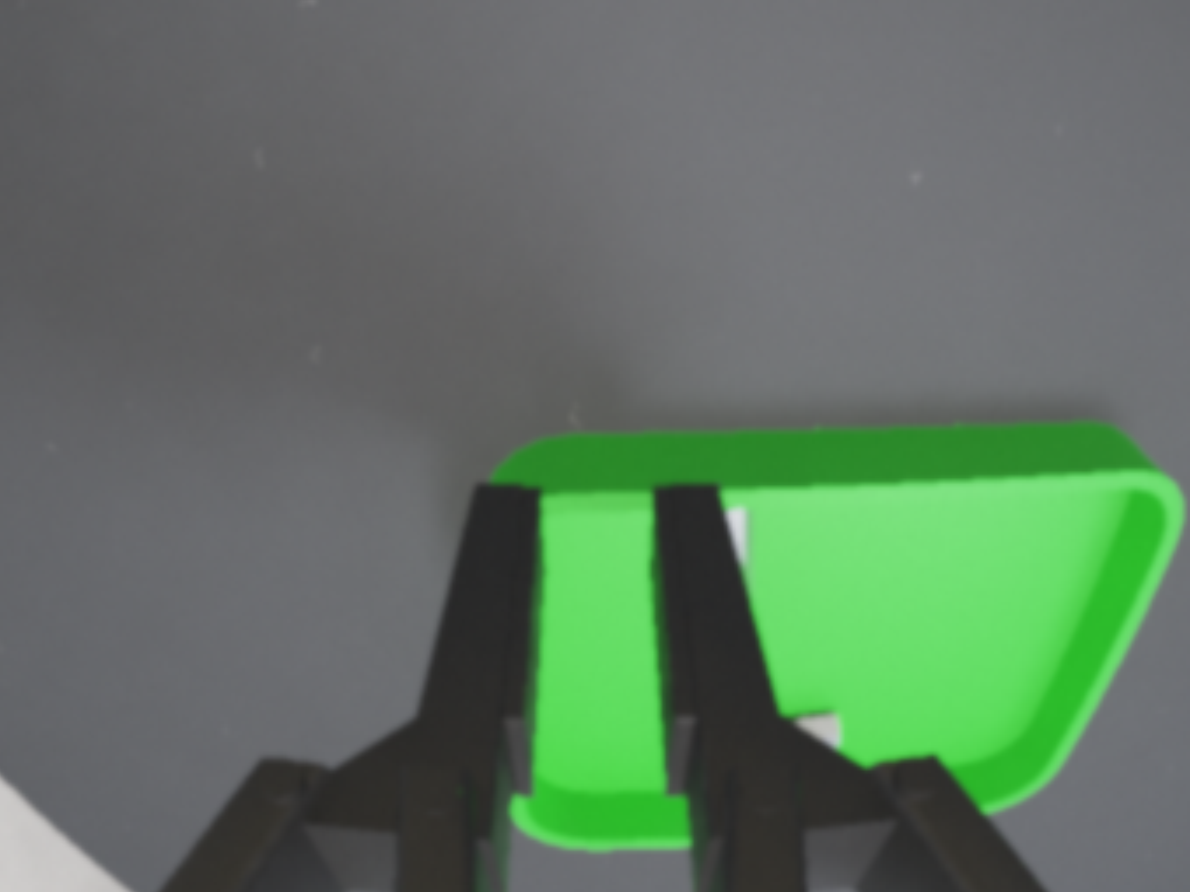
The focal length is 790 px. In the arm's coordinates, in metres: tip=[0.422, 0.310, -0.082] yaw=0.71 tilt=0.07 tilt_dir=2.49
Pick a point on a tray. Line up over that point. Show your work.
Tray: at (848, 599)
Where the gripper would land: (597, 501)
Offset right in the picture ≈ 0.049 m
Offset up in the picture ≈ -0.035 m
Picture right, in the arm's axes = (cos(yaw), sin(yaw)) = (cos(0.71), sin(0.71)) = (0.758, 0.652)
Picture up, in the arm's axes = (-sin(yaw), cos(yaw)) = (-0.652, 0.758)
Move = offset right * picture right + offset up * picture up = 0.049 * (0.758, 0.652) + (-0.035) * (-0.652, 0.758) = (0.060, 0.005) m
Goal = tip + move = (0.422, 0.310) + (0.060, 0.005) = (0.482, 0.315) m
Distance to move = sqrt(0.060^2 + 0.005^2) = 0.060 m
Lined up before the move (within 0.02 m)? 0.060 >= 0.02, so no
